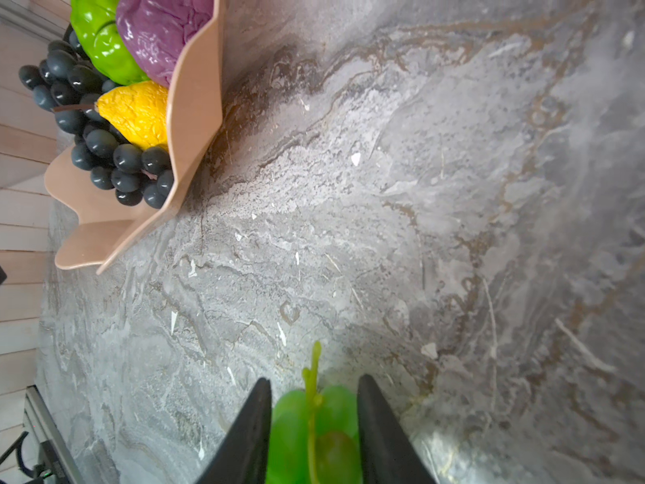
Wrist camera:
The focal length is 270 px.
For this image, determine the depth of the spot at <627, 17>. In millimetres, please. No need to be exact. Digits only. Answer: 84
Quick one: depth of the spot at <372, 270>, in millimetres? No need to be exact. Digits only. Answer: 126
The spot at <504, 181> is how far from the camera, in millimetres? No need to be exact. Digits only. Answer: 99
